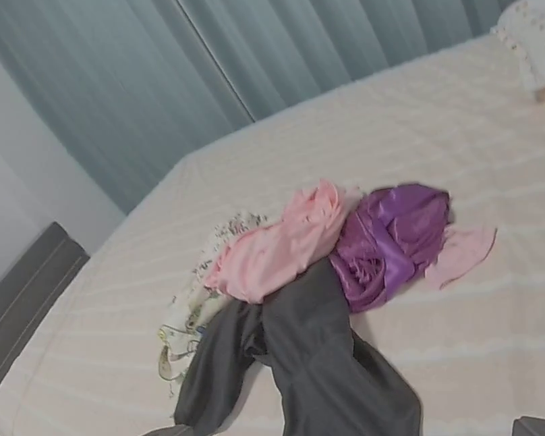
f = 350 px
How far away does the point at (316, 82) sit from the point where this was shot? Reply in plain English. From where the picture was taken, the point at (316, 82) is about 1.69 metres away.
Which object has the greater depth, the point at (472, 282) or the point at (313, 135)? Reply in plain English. From the camera's viewpoint, the farther of the point at (472, 282) and the point at (313, 135) is the point at (313, 135).
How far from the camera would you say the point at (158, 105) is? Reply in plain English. In camera coordinates, the point at (158, 105) has a depth of 2.13 metres.
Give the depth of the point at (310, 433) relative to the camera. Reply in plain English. From where the picture was taken, the point at (310, 433) is about 0.30 metres away.
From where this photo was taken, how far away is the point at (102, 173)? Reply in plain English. Measured from the camera, the point at (102, 173) is 2.76 metres away.
